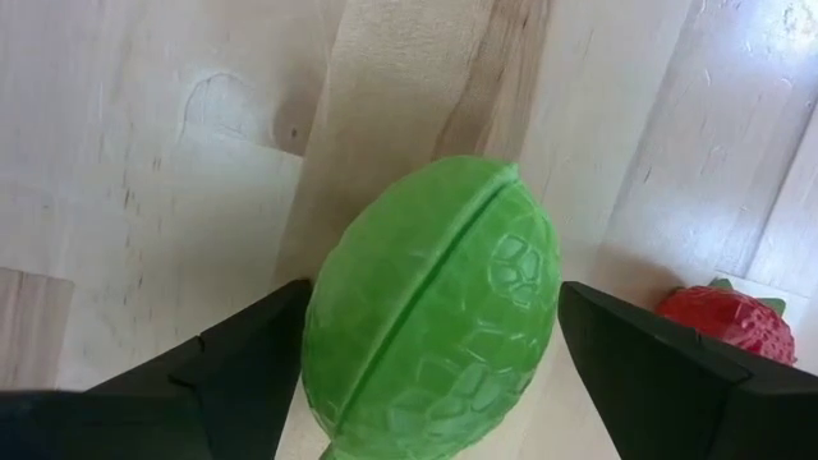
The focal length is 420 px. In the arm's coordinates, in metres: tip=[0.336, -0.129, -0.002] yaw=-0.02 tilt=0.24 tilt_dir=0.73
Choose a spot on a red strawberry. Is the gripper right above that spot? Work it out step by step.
Red strawberry: pixel (729, 314)
Going straight down, the gripper lands at: (447, 299)
Gap right in the picture: about 0.071 m
Gap up in the picture: about -0.003 m
Picture right, in the arm's axes = (cos(yaw), sin(yaw)) = (cos(-0.02), sin(-0.02)) = (1.000, -0.020)
Picture up, in the arm's axes = (-sin(yaw), cos(yaw)) = (0.020, 1.000)
Move = gap right * picture right + gap up * picture up = 0.071 * (1.000, -0.020) + (-0.003) * (0.020, 1.000) = (0.071, -0.004) m
Goal = tip + move = (0.336, -0.129) + (0.071, -0.004) = (0.407, -0.133) m
Distance to move = sqrt(0.071^2 + (-0.004)^2) = 0.071 m
Lined up (within 0.02 m)? 0.071 >= 0.02, so no
